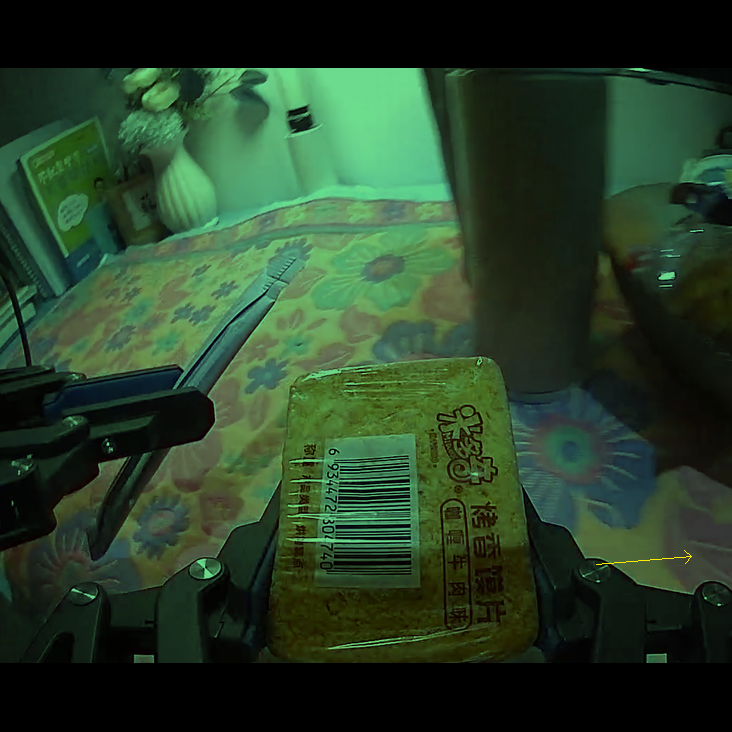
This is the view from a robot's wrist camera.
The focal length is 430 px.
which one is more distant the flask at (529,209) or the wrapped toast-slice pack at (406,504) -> flask
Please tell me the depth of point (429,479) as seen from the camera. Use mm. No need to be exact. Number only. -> 90
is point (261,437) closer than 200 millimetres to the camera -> No.
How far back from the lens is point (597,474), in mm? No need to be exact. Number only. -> 175
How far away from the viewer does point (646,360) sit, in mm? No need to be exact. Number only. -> 216
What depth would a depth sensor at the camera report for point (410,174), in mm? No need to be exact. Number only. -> 546
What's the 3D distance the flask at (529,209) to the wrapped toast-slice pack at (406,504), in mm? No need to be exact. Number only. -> 127
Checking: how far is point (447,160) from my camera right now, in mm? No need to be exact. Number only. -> 232
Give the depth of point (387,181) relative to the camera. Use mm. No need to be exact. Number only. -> 559
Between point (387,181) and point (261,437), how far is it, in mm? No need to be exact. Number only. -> 440
